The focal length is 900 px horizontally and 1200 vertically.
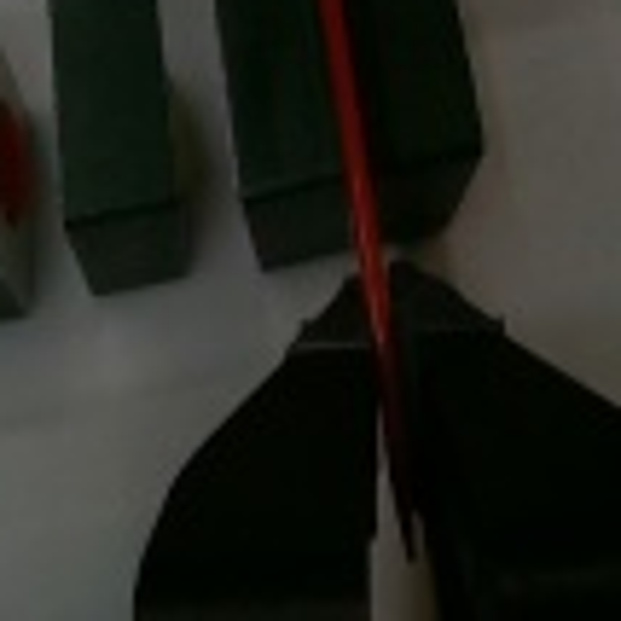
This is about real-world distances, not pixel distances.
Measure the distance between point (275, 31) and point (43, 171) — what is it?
6.0cm

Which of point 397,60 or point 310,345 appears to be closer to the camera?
point 310,345

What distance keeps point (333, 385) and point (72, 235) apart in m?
0.063

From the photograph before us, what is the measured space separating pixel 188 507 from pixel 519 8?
13.9 cm

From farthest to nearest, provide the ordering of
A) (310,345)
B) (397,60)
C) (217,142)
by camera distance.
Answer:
(217,142) → (397,60) → (310,345)

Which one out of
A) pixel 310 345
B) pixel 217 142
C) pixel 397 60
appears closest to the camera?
pixel 310 345

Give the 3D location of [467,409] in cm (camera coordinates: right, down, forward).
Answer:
(1.7, 0.8, 9.6)

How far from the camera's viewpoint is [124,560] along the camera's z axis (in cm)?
16.6

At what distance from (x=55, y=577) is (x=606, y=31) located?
0.140 m

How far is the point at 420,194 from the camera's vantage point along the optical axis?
6.18 inches

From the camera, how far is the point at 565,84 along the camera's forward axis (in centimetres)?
18.9

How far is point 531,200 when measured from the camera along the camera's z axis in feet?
0.600

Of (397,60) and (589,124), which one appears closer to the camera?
(397,60)

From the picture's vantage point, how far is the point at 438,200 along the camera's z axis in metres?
0.162

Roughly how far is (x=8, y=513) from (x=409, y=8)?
0.323 ft

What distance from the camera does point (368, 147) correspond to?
0.478 feet

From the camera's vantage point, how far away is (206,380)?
0.173m

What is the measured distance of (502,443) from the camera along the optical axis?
89 millimetres

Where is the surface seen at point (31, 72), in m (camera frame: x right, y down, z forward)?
(-0.058, -0.038, 0.187)

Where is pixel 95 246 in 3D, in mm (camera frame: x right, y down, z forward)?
(-37, -9, 155)

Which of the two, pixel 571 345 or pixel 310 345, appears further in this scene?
pixel 571 345

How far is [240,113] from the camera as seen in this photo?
0.147 meters

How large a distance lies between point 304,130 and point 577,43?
0.078m
